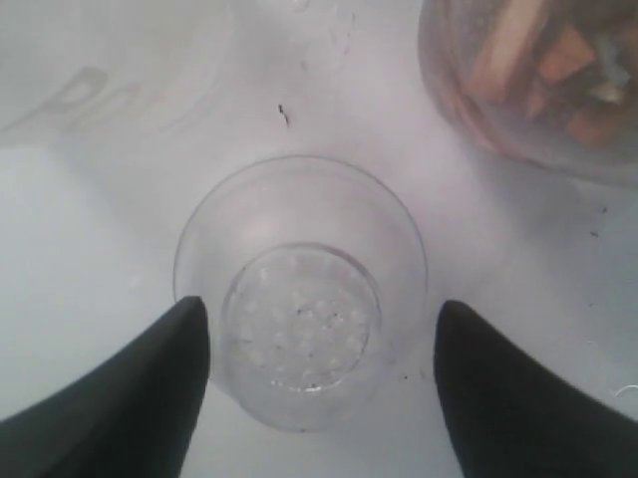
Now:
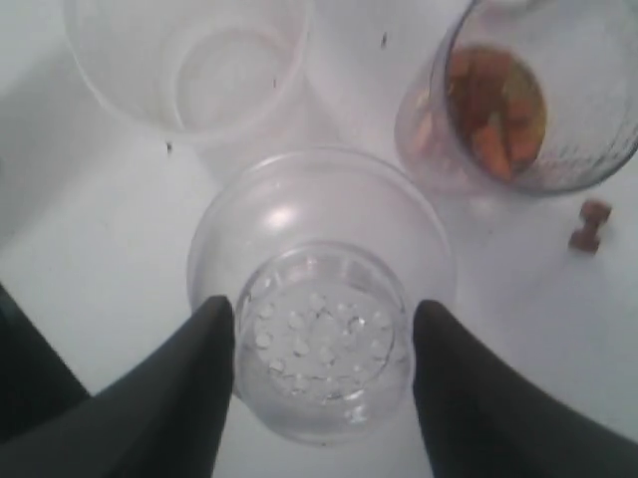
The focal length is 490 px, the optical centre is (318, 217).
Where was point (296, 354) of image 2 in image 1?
moved
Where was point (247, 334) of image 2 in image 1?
moved
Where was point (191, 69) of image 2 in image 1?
out of view
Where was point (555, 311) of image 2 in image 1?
out of view
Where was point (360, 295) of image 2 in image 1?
moved
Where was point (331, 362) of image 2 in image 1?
moved
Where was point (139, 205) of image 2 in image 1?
out of view
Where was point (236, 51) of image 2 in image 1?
out of view
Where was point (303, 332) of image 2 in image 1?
moved
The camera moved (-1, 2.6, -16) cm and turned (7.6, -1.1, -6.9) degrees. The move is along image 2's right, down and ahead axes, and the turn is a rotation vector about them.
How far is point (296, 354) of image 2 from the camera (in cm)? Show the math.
In image 1: it moved, so can't triangulate
Depth ~ 12.2 cm
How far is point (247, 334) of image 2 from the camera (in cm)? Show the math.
In image 1: it moved, so can't triangulate
Depth ~ 12.0 cm
